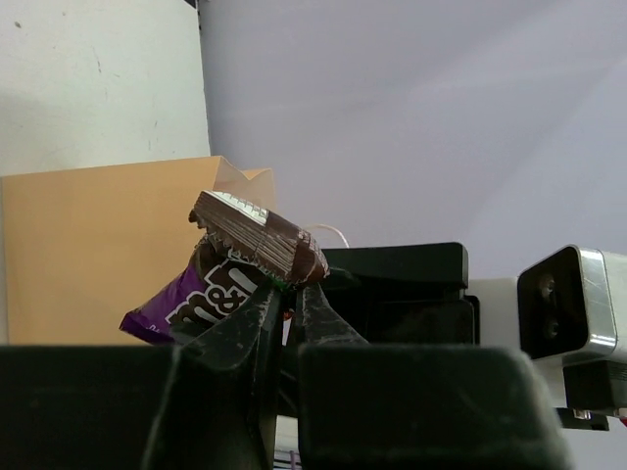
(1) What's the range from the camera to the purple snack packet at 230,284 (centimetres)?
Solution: 14.3 centimetres
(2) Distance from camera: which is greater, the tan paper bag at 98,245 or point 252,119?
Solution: point 252,119
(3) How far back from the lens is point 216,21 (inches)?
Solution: 32.7 inches
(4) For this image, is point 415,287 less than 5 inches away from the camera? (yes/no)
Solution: no
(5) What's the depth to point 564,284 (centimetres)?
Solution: 15.3 centimetres
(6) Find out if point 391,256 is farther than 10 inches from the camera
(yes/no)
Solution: no
